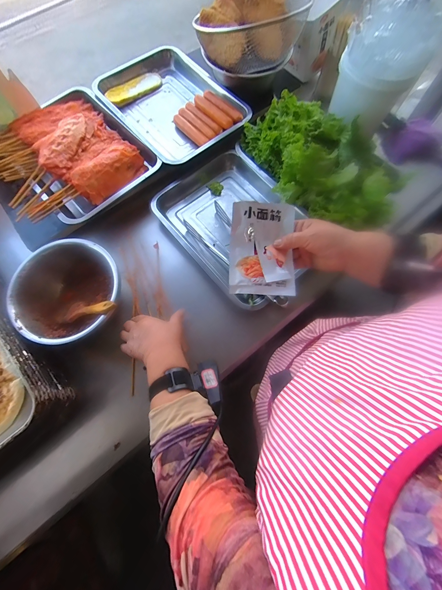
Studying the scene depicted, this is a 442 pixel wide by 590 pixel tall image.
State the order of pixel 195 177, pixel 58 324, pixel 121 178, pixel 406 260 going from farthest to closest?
pixel 195 177 > pixel 121 178 > pixel 58 324 > pixel 406 260

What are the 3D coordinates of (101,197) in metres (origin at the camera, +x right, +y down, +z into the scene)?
(-0.264, -0.214, 0.561)

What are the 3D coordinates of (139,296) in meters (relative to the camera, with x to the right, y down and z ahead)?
(-0.172, 0.002, 0.539)

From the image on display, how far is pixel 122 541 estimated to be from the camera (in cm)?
111.1

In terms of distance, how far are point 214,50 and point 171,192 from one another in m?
0.320

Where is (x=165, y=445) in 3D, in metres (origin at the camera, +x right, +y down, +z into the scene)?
(-0.066, 0.178, 0.303)

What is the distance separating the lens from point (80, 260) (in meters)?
0.518

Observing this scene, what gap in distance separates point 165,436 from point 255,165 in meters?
0.576

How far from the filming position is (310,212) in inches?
21.61

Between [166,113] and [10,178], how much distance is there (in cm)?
39.4

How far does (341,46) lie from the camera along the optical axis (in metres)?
0.585

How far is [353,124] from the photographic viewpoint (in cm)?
55.8

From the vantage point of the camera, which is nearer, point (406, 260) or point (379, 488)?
point (379, 488)

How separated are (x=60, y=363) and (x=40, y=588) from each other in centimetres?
87.8

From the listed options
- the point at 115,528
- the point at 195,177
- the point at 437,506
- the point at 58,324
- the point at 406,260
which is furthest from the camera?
the point at 115,528

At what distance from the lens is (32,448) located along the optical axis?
0.471 metres

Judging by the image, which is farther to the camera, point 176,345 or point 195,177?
point 195,177

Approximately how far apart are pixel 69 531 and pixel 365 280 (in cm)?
132.6

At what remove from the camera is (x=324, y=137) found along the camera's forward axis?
1.892 feet

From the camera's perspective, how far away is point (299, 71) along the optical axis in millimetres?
714

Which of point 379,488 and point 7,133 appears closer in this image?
point 379,488

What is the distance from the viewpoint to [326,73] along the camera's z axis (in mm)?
653

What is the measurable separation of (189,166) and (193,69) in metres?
0.293
